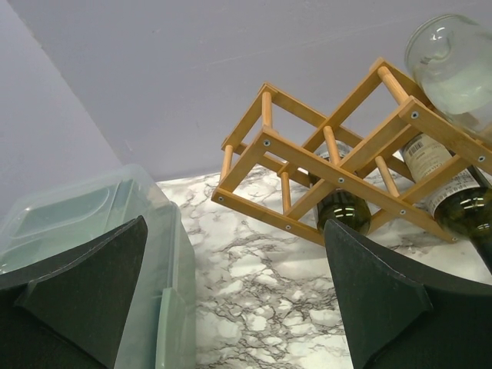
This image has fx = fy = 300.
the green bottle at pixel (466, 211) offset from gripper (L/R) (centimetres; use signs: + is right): 26.3
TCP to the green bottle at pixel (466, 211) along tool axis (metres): 0.122
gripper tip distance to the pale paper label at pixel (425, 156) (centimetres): 37.6
